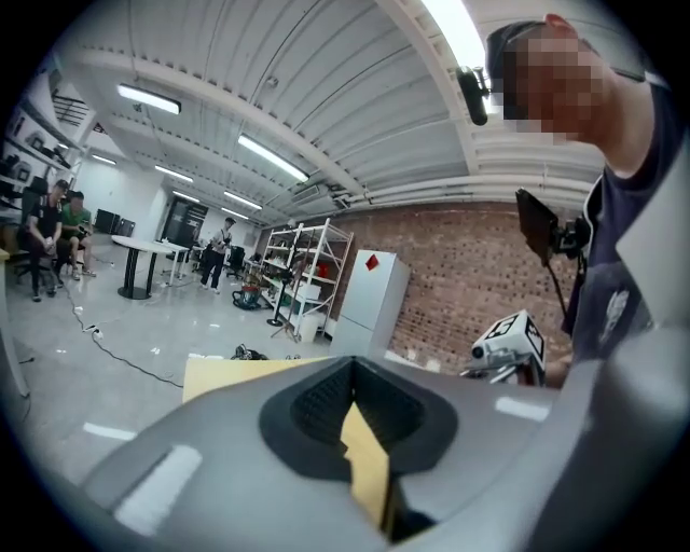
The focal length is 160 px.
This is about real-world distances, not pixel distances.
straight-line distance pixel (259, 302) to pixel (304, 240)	1.87 meters
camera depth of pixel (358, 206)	2.87 meters
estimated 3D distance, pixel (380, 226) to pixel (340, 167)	1.23 meters
